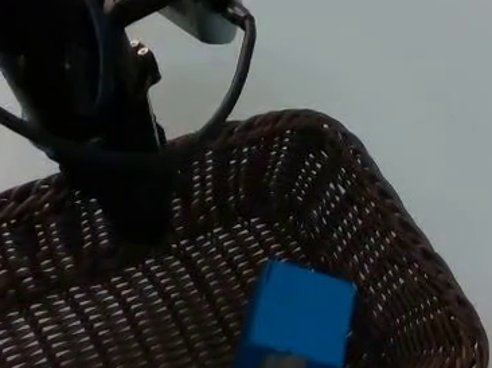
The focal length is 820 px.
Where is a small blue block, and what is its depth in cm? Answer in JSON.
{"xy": [313, 300], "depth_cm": 47.1}
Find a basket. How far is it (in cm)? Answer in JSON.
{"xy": [30, 351], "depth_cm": 49.1}
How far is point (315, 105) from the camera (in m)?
0.647
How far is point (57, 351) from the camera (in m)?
0.494
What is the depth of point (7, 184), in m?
0.566
